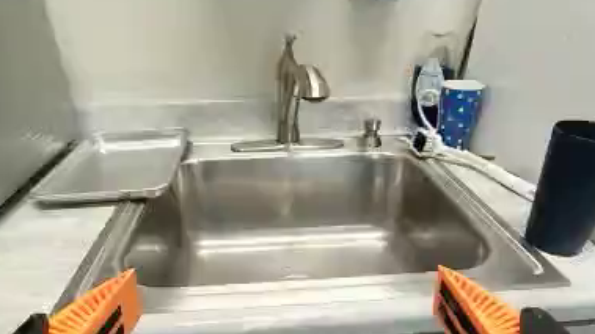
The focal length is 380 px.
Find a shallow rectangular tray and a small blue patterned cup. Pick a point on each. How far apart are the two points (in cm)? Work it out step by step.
Shallow rectangular tray: at (116, 165), depth ≈ 77.2 cm
Small blue patterned cup: at (462, 98), depth ≈ 76.5 cm
Difference across the image ≈ 72.3 cm
Depth difference = 77.2 - 76.5 = 0.7 cm
Distance = sqrt(difference across the image^2 + depth difference^2) = sqrt(72.3^2 + 0.7^2) = 72.3 cm
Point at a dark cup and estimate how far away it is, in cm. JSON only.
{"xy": [587, 157], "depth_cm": 43.9}
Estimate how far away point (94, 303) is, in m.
0.15
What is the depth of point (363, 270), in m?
0.80
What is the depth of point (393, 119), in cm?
94.1
